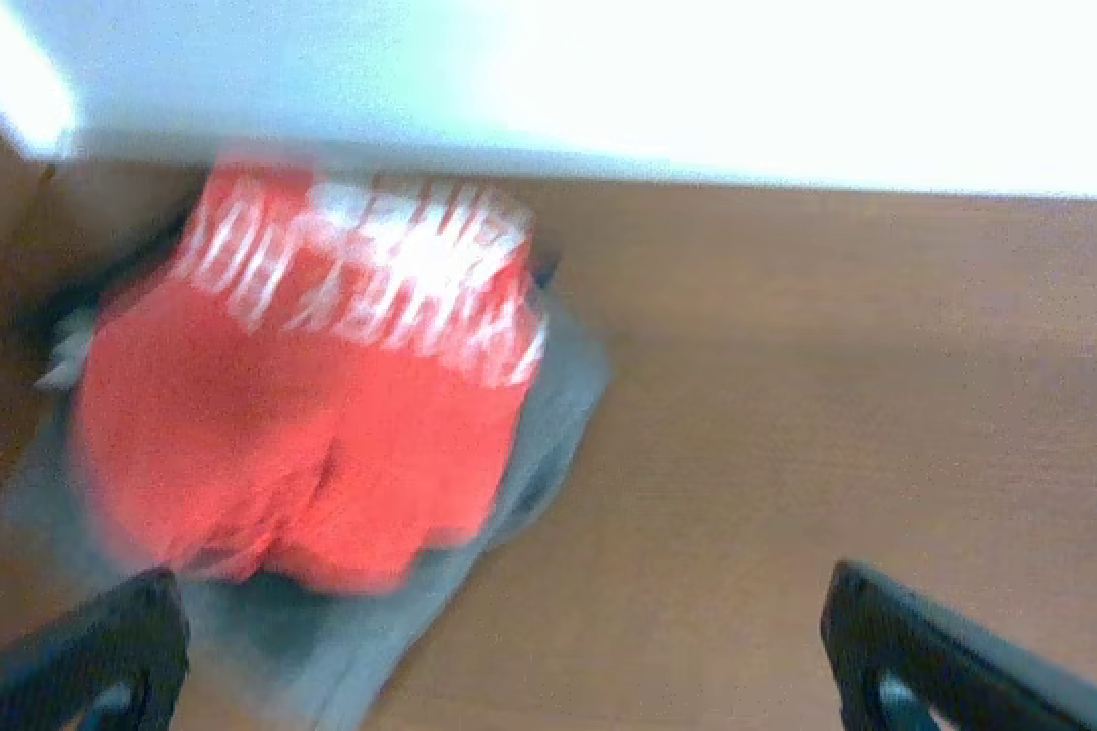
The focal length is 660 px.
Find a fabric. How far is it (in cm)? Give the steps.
Position in the image: (311, 368)
Endpoints: (89, 351), (523, 400)
Size in pixels = √((523 − 89)² + (400 − 351)²) = 437 px
Physical size ≈ 20.5 cm
Depth = focal length × physical size ÷ size in pixels = 660 × 20.5 ÷ 437 = 31.0 cm
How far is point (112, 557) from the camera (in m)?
0.332
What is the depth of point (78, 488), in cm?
34.1
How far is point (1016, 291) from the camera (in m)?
0.452
